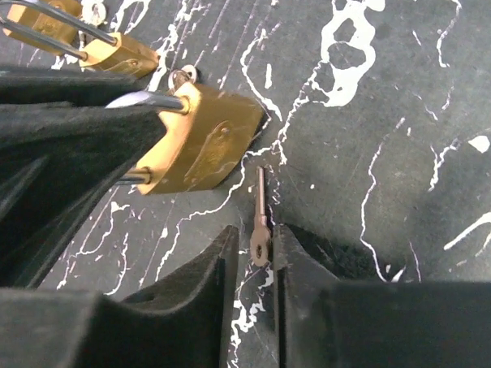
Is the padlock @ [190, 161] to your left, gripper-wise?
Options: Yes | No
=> Yes
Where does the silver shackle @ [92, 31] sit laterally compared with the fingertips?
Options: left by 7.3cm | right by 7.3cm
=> left by 7.3cm
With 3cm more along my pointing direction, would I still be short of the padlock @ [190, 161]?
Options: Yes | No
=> No
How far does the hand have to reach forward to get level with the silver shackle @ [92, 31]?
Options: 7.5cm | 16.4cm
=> 7.5cm
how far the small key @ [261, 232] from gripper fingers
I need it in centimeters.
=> 0.7cm
